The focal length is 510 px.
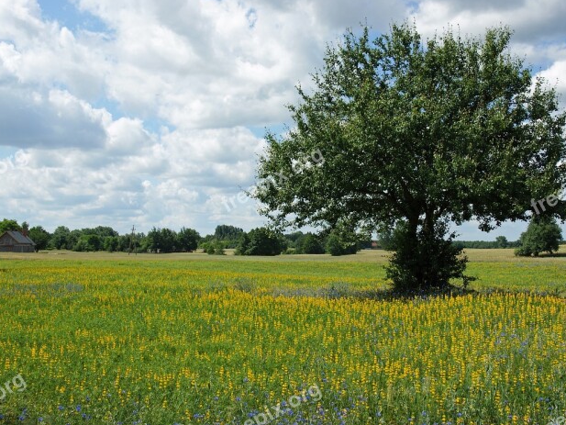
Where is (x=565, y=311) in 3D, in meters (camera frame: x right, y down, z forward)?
(8.47, 2.97, 14.98)

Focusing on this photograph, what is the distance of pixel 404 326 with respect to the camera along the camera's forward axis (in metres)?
13.5

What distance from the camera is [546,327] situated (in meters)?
12.8

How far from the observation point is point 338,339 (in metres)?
12.3

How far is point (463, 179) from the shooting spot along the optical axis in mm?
18903

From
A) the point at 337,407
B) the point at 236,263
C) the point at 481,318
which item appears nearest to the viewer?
the point at 337,407

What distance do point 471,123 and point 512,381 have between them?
14146mm

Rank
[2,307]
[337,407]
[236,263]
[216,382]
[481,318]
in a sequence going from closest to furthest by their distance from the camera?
1. [337,407]
2. [216,382]
3. [481,318]
4. [2,307]
5. [236,263]

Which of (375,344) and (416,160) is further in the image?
(416,160)

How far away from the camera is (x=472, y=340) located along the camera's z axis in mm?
11714

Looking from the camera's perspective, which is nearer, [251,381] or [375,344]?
[251,381]

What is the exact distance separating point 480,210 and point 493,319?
862cm

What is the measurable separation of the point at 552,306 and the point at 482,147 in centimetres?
771

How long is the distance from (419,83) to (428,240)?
703cm

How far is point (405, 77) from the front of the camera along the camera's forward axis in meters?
23.1

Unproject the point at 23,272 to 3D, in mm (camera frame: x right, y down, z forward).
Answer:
(-21556, 4951, 42482)

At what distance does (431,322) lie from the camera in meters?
13.9

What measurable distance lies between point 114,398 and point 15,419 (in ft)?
4.93

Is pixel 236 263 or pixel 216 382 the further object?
pixel 236 263

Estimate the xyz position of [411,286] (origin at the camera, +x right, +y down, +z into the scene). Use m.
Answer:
(5.80, 3.35, 22.70)

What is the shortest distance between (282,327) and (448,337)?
468cm

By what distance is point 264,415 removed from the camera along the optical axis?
758 cm

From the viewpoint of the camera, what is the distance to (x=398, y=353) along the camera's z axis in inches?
423
